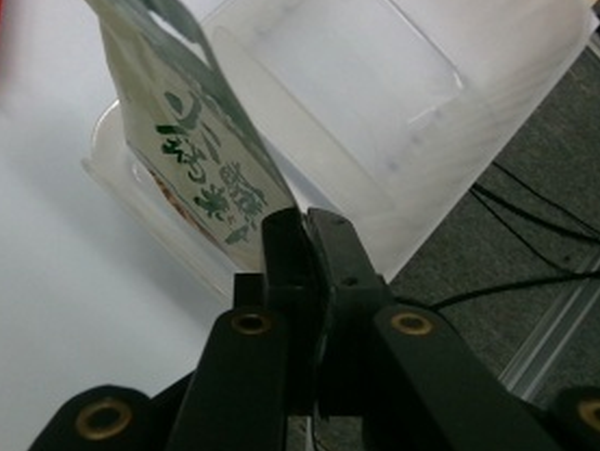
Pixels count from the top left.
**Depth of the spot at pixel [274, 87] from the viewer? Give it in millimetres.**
I'd estimate 281 millimetres.

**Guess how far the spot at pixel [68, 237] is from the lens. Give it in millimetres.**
I'd say 251 millimetres.

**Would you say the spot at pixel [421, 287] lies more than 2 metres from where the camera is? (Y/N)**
N

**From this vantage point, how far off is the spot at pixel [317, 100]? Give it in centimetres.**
That's 29.8 centimetres.

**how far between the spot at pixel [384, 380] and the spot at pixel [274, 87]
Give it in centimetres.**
Just about 23.9 centimetres.

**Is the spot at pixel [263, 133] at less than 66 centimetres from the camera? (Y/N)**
Y

